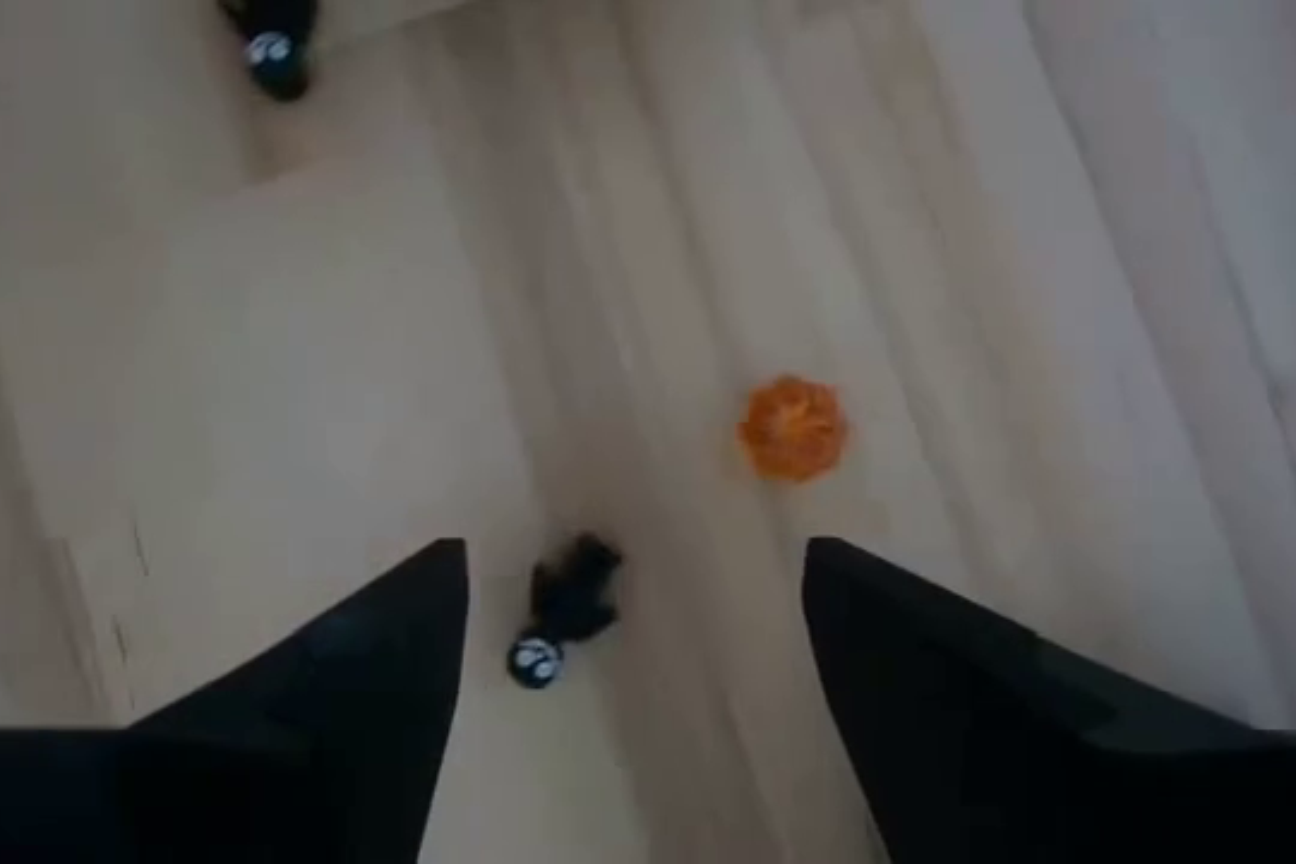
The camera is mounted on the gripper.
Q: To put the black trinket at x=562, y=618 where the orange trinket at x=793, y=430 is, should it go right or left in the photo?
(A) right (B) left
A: A
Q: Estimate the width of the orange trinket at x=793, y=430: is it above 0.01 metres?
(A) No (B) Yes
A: B
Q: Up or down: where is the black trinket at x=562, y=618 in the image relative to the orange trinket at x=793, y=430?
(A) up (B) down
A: B
